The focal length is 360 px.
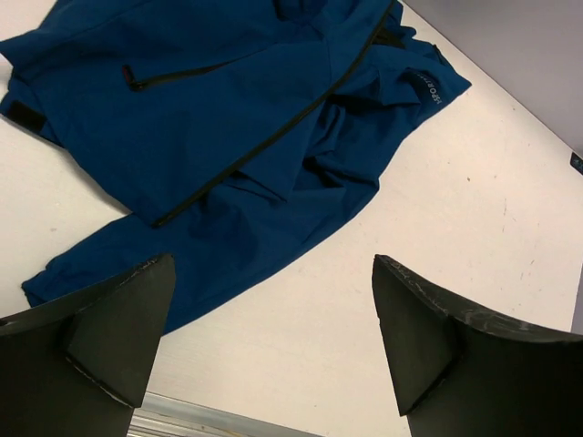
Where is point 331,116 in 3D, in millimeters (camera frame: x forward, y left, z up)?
(457, -59, 134)

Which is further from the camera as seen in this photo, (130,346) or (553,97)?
(553,97)

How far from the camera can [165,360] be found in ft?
1.390

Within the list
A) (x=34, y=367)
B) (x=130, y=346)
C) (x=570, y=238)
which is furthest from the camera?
(x=570, y=238)

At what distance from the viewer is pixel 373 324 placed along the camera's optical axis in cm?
54.5

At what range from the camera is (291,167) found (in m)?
0.401

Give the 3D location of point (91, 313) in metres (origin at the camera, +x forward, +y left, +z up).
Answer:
(0.088, 0.048, -0.023)

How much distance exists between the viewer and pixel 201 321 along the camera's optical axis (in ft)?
1.454

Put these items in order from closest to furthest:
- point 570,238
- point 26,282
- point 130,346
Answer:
point 130,346
point 26,282
point 570,238

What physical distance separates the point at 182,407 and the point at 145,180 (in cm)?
27.5

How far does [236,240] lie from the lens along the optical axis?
40.1 cm

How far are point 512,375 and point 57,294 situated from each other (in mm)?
410

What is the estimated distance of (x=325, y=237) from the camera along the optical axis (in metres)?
0.473

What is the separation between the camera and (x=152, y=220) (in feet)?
1.305

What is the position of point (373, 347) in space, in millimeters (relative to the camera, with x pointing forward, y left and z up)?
(543, -135, -191)

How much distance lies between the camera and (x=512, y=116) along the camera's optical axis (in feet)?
2.318

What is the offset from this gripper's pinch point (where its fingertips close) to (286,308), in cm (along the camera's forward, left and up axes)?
(34.0, -0.8, -10.1)

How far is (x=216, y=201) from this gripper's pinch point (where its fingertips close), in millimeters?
254

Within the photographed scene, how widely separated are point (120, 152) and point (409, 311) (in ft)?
1.170

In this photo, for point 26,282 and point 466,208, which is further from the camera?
point 466,208

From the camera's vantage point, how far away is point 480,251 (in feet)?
2.131

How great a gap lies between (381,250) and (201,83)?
0.357 metres

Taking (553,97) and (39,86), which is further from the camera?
(553,97)

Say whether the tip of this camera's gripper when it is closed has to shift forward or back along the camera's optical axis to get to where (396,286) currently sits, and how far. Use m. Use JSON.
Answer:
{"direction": "back", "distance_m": 0.035}

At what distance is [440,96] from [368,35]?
6.33 inches

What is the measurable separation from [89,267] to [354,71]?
0.374 meters

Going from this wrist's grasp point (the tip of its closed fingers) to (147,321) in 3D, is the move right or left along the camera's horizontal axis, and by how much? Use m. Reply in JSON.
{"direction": "left", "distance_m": 0.042}
